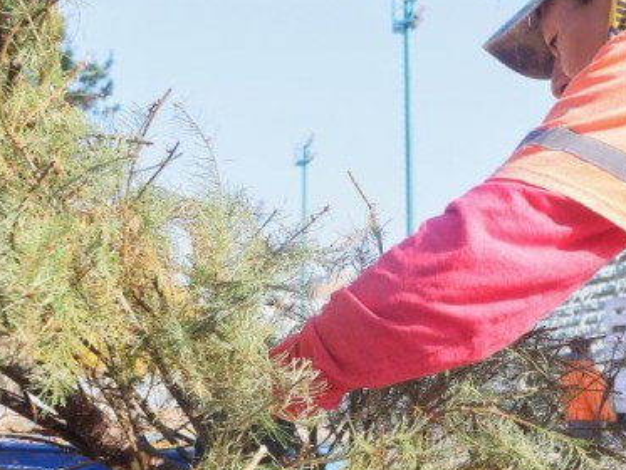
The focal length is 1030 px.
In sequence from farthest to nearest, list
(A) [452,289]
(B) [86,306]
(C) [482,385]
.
(C) [482,385]
(B) [86,306]
(A) [452,289]

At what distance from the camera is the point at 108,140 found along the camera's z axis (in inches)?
69.3

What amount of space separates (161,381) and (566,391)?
32.5 inches

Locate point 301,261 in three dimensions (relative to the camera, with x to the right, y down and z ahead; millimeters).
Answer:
(-20, 46, 1805)

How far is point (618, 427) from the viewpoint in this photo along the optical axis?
82.3 inches

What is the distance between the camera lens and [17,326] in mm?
1441

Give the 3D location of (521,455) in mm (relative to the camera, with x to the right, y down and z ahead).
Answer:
(358, 380, 1738)

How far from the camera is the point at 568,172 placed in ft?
4.29

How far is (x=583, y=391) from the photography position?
2.12 meters

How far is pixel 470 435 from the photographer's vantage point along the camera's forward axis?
1798mm

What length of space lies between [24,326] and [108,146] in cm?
41

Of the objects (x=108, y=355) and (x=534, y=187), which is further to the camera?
(x=108, y=355)

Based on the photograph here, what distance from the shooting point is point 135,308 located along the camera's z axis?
5.54ft

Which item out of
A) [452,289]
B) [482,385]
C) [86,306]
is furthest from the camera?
[482,385]

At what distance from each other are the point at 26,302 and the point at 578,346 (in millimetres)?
1211

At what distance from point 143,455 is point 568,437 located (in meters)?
0.77

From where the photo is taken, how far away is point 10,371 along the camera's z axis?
1.59 m

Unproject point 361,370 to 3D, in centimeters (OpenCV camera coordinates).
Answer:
(7, 18, 139)

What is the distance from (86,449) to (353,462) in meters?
0.49

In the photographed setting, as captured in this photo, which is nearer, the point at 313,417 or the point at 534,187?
the point at 534,187

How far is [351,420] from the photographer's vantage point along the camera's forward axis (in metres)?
1.80

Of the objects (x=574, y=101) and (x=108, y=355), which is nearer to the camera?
(x=574, y=101)

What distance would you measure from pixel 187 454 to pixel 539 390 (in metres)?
0.68
